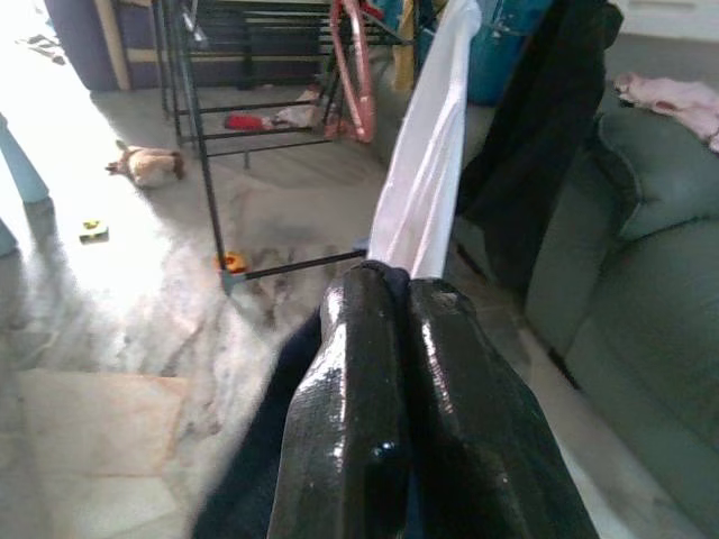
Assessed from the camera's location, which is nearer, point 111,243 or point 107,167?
point 111,243

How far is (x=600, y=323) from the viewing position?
83.9cm

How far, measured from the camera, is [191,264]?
110.8 cm

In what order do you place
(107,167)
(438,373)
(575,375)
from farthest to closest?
(107,167)
(575,375)
(438,373)

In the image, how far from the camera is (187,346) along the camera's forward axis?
3.061ft

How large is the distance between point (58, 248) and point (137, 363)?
40.9cm

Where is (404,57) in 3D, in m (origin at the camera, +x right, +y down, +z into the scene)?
(0.103, -0.521, 1.128)

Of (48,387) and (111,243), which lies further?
(111,243)

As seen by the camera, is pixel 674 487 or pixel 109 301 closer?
pixel 674 487

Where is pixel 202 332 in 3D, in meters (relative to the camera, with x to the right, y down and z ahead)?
(-0.337, 0.135, 0.962)

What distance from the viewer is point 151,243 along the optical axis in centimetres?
114.0

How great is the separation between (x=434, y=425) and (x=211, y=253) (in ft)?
3.79

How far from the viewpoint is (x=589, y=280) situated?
85.8 cm

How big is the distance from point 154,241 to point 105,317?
0.837ft

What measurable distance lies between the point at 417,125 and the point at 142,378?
2.240 feet

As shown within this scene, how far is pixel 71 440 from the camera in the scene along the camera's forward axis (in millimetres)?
780

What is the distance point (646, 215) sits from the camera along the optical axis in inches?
29.49

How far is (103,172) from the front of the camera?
1.33 m

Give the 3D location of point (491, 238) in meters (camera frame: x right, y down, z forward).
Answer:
(0.234, -0.055, 0.837)

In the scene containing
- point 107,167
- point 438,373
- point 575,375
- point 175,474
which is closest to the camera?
point 438,373

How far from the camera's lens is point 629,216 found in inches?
30.06

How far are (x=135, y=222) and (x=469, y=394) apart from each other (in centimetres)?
128.8

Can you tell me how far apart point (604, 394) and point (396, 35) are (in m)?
0.93
